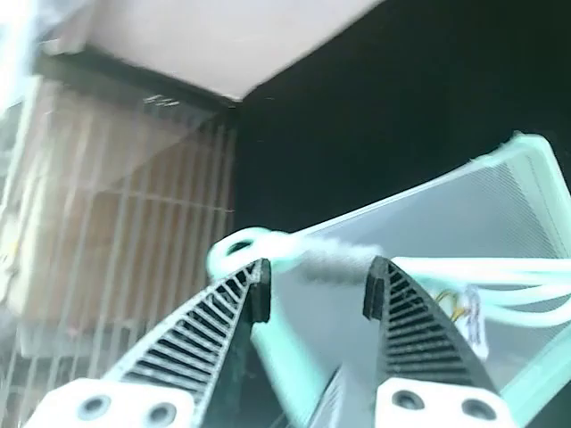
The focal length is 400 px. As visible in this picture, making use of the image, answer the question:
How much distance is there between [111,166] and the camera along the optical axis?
0.55 m

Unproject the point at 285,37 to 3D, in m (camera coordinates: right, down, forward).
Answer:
(0.003, -0.244, 0.576)

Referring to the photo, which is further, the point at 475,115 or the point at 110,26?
the point at 110,26

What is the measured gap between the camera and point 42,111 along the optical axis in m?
0.51

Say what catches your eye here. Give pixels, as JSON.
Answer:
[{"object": "grey bead", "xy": [323, 264]}]

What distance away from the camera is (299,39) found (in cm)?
58.0

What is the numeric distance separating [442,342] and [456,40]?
1.200 feet

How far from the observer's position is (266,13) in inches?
20.72

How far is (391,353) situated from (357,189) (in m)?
0.39

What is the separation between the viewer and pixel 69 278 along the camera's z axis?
0.50 metres

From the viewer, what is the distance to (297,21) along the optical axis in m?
0.54

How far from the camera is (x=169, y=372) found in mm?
90

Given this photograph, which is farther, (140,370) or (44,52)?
(44,52)

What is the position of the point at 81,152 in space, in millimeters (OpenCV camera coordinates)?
(-262, -75, 528)

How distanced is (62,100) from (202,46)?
20.6 centimetres

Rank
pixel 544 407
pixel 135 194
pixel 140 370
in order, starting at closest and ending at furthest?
pixel 140 370 < pixel 544 407 < pixel 135 194

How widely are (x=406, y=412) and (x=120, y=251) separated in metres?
0.52

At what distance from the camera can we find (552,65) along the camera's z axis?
0.30 m
